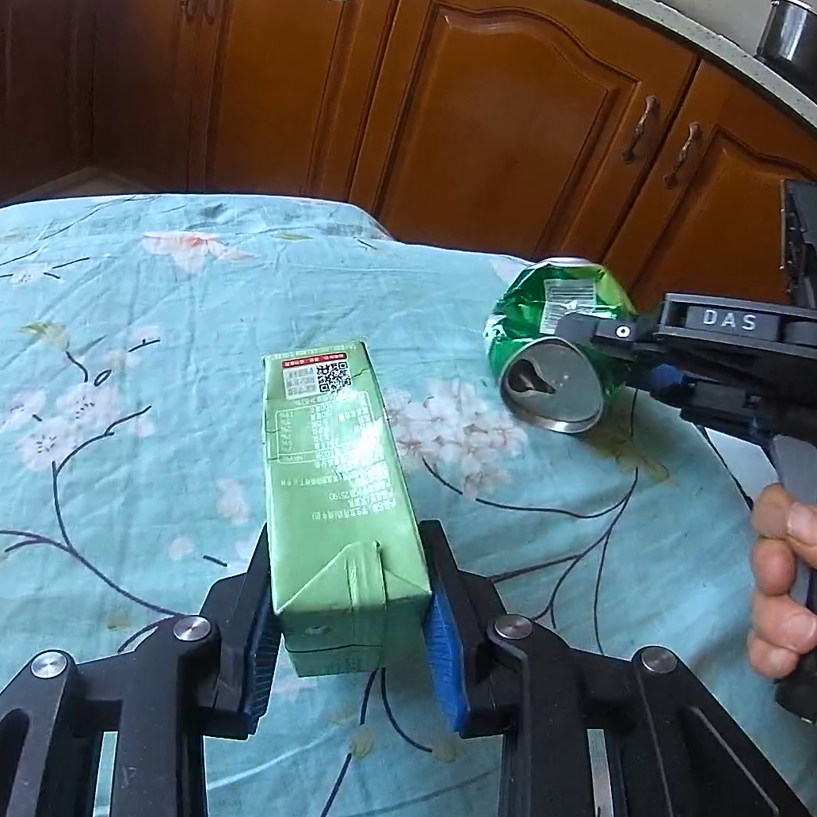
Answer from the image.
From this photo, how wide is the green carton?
0.032 metres
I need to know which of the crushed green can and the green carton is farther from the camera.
the crushed green can
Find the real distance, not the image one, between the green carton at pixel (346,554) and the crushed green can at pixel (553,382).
0.171 metres
